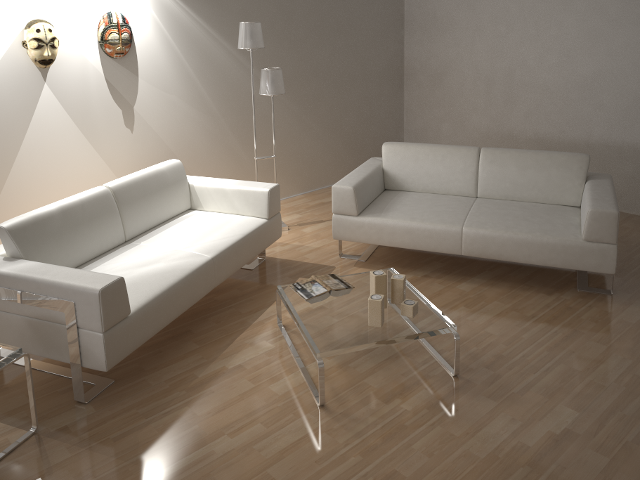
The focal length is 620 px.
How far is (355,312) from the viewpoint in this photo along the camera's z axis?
318 centimetres

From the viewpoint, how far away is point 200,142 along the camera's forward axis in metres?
5.05

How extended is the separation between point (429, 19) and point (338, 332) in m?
4.26

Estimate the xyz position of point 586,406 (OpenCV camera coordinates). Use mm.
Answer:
(1169, 717, 2862)

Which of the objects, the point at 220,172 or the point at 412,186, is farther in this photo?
the point at 220,172

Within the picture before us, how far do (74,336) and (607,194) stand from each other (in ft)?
10.2

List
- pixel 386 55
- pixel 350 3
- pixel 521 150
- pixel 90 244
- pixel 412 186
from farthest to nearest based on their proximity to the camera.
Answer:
pixel 386 55 > pixel 350 3 > pixel 412 186 > pixel 521 150 > pixel 90 244

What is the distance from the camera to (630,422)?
2.76m

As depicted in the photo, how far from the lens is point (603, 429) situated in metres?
2.72

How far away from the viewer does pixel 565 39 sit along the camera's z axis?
5.16 meters

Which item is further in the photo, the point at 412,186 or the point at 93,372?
the point at 412,186

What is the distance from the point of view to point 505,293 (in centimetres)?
390

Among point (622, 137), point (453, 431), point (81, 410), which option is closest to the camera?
point (453, 431)

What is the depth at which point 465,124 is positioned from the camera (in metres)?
6.17

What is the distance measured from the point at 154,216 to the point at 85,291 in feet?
4.20

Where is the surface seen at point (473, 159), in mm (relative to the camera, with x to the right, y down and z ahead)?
(1106, -576, 4385)

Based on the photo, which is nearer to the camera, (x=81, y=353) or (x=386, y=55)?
(x=81, y=353)

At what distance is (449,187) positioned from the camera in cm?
447

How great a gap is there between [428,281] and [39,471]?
2417 millimetres

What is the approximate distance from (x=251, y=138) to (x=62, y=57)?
177cm

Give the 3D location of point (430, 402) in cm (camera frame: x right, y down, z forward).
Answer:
(50, 71, 292)

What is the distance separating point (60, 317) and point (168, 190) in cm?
143

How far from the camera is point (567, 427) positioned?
2737 mm
